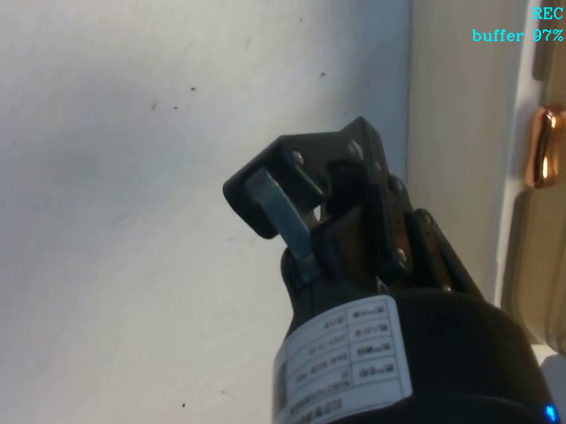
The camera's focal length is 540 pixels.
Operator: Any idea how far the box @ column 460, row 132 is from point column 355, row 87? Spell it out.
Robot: eighty-seven millimetres
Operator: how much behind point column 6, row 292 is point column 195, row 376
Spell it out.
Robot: eighty-eight millimetres
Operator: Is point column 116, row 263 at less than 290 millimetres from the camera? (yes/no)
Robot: no
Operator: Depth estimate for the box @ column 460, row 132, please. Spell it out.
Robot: three hundred thirty-three millimetres
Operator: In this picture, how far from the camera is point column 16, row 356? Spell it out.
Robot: three hundred eighty-nine millimetres
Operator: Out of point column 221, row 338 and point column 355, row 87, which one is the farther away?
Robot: point column 221, row 338
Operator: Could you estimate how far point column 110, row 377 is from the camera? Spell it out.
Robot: four hundred twenty-five millimetres
